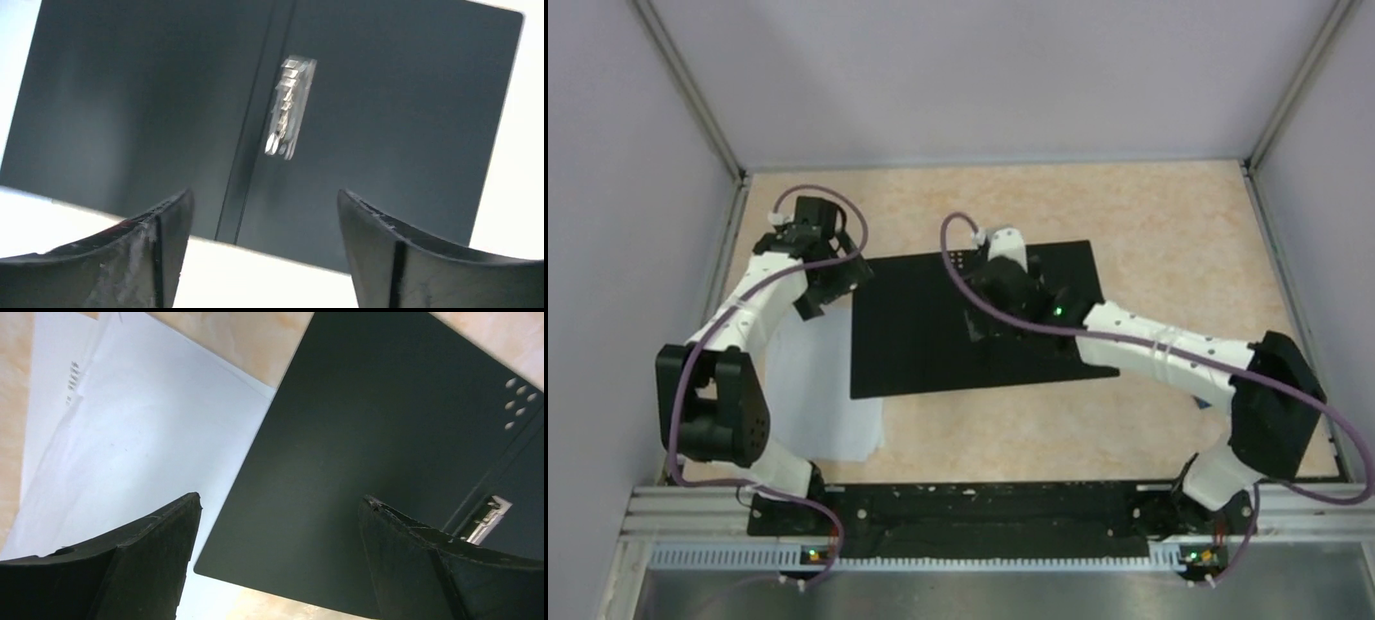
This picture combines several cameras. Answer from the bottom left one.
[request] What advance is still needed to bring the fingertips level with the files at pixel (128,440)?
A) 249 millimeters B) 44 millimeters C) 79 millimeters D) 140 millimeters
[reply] C
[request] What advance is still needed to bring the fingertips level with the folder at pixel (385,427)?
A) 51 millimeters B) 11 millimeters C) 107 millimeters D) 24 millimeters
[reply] C
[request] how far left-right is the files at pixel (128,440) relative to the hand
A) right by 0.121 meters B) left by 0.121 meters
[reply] B
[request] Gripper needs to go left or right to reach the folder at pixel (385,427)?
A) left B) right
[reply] B
